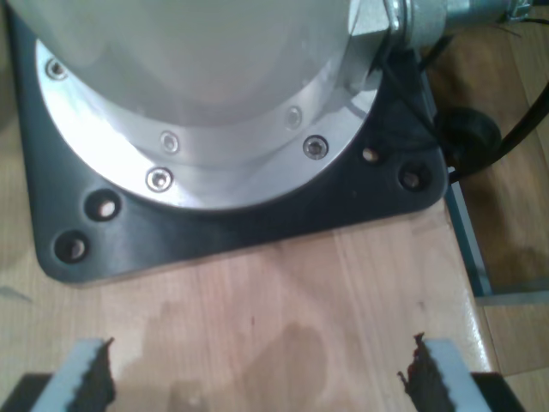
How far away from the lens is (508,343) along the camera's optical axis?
2.828ft

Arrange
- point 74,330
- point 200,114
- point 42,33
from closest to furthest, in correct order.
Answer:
point 42,33
point 200,114
point 74,330

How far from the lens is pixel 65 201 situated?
0.18 metres

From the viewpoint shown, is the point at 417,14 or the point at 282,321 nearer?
the point at 417,14

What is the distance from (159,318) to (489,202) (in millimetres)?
817

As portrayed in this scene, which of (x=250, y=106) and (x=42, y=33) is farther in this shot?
(x=250, y=106)

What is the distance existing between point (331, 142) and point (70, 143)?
87mm

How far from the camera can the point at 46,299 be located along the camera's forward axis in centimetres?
18.1

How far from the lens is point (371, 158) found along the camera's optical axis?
190 mm

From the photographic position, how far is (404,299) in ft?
0.60

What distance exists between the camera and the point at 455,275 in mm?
185

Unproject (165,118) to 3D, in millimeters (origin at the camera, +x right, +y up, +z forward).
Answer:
(-31, 25, 146)

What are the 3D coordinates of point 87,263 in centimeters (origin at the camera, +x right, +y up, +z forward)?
(-6.4, -1.8, 17.9)

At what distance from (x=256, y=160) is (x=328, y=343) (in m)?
0.07

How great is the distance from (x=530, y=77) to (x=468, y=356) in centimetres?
89.9

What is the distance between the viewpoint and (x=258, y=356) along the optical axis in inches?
7.04

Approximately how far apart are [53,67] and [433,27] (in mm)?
126

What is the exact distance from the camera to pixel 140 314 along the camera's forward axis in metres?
0.18

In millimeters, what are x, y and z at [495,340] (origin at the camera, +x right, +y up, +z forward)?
(360, -213, 863)

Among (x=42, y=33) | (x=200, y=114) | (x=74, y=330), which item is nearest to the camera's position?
(x=42, y=33)

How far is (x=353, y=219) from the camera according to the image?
183mm

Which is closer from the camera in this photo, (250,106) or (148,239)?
(250,106)

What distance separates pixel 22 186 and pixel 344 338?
12.6cm
